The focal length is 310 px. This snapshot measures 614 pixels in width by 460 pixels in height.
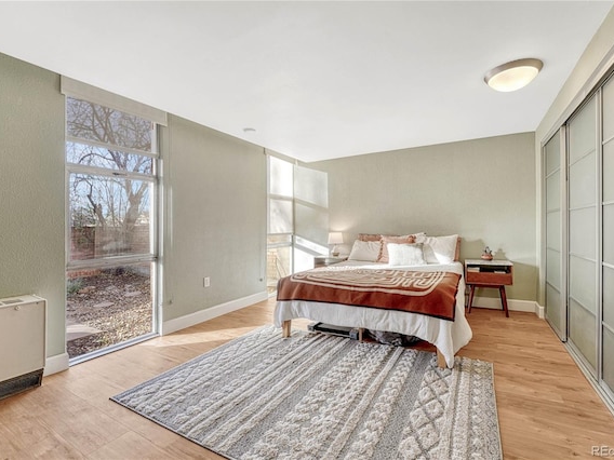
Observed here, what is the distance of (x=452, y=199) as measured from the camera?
4394 millimetres

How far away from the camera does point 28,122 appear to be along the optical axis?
239 cm

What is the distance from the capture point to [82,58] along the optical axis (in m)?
2.20

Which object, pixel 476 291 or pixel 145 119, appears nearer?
pixel 145 119

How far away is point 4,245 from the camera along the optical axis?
7.47 feet

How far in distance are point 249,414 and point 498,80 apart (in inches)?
115

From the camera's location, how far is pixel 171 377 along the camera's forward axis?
2347mm

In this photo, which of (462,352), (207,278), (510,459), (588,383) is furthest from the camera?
(207,278)

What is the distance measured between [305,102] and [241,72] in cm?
73

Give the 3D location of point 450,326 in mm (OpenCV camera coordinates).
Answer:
(1081, 729, 2306)

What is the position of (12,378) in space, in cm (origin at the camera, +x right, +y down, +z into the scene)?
(-198, 100, 215)

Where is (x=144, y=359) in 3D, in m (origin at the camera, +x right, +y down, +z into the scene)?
(-1.40, 1.12, 2.72)

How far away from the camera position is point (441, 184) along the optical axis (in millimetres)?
4461

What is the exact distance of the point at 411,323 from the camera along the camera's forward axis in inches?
96.7

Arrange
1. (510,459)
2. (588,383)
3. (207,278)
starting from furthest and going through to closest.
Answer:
(207,278), (588,383), (510,459)

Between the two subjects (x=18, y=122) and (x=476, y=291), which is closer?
(x=18, y=122)

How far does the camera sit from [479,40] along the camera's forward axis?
1.95 meters

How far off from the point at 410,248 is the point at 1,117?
4029mm

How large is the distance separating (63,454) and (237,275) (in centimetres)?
277

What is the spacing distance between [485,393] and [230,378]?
1.76 meters

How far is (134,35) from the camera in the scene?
1931 millimetres

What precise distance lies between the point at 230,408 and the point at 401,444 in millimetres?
1016

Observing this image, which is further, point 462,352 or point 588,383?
point 462,352
